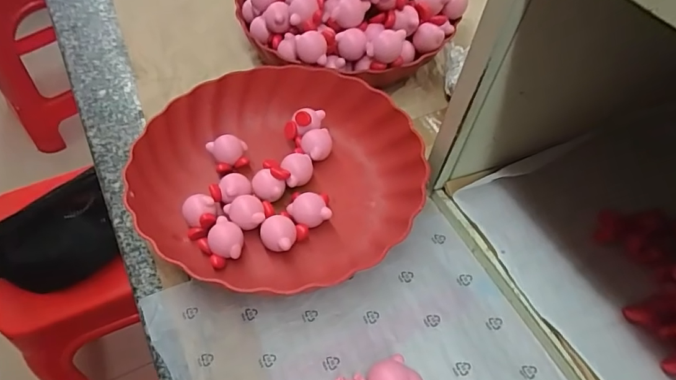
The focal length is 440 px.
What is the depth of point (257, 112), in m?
0.366
